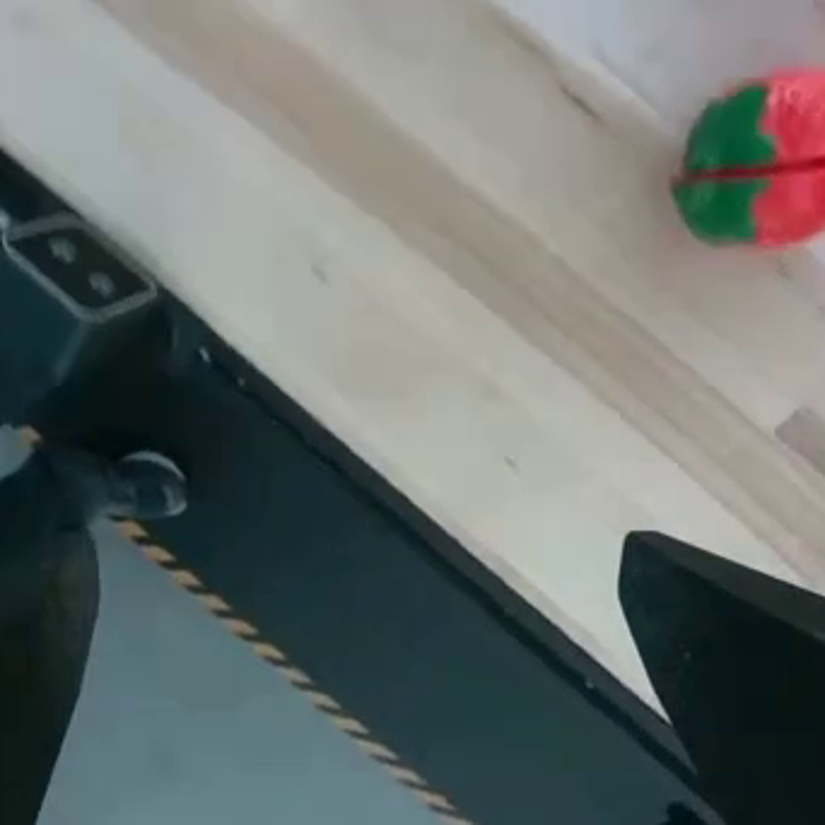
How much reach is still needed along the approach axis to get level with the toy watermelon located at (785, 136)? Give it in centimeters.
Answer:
9.7 cm
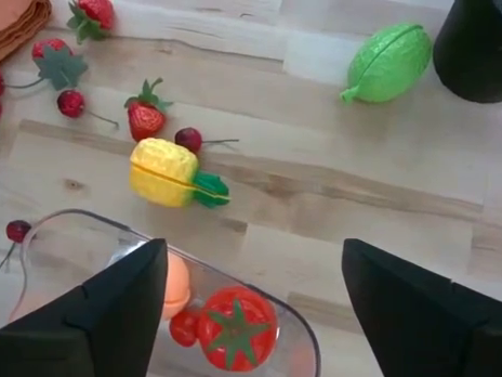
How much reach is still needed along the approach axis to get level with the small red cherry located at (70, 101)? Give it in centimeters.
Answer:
21.2 cm
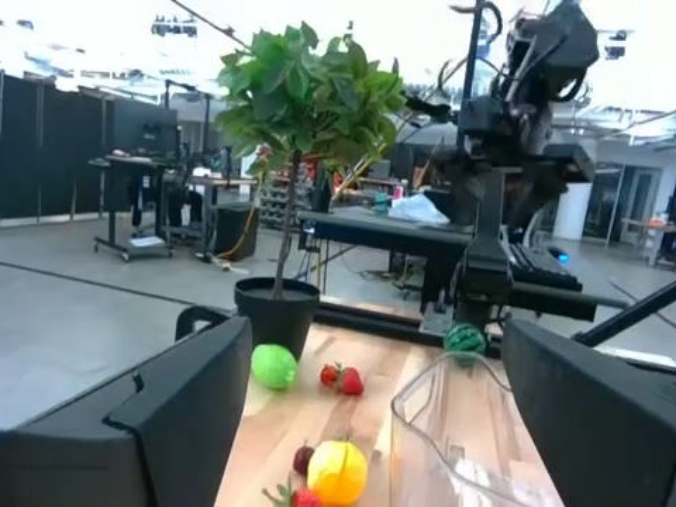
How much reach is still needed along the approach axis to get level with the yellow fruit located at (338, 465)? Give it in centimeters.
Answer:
19.5 cm
